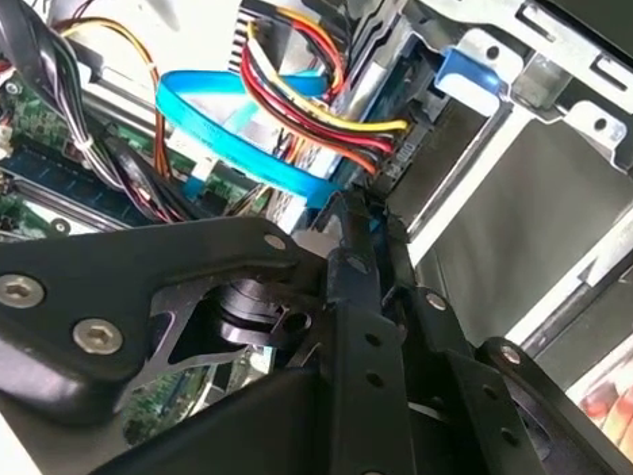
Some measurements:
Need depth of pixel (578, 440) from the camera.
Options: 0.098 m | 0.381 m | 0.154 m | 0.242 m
0.098 m
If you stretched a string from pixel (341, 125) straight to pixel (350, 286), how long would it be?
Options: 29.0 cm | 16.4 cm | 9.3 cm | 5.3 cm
5.3 cm
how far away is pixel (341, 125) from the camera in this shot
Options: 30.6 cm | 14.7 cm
14.7 cm
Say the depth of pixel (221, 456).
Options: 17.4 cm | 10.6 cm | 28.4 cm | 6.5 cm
6.5 cm
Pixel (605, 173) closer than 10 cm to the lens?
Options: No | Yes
No
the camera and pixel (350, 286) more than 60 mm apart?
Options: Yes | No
Yes
